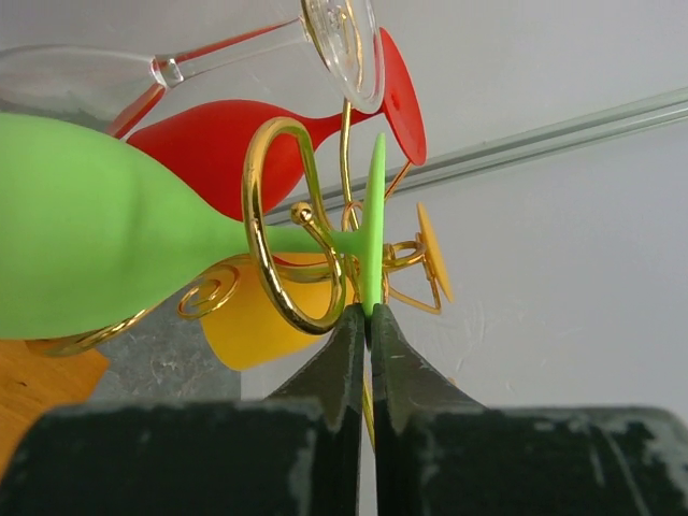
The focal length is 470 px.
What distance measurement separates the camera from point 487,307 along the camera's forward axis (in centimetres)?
57.3

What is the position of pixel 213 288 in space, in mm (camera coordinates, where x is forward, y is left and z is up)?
(258, 70, -17)

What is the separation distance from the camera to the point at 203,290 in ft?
0.844

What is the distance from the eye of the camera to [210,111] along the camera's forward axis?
0.938 ft

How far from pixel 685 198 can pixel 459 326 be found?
0.310m

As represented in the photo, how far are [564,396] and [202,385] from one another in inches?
16.60

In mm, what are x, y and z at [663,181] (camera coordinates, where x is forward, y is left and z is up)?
(536, -391, 94)

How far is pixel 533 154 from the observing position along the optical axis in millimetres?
603

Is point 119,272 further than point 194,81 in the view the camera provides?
No

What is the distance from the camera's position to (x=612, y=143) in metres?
0.574

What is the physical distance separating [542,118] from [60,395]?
0.596m

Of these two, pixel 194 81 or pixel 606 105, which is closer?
pixel 194 81

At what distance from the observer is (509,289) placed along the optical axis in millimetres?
569

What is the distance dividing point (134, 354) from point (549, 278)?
1.558ft

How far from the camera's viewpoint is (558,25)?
443 millimetres

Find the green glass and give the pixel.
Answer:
(44, 238)

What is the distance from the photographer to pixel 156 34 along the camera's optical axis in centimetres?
42.5

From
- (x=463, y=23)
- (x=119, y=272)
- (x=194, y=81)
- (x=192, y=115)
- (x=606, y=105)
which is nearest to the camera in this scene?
(x=119, y=272)
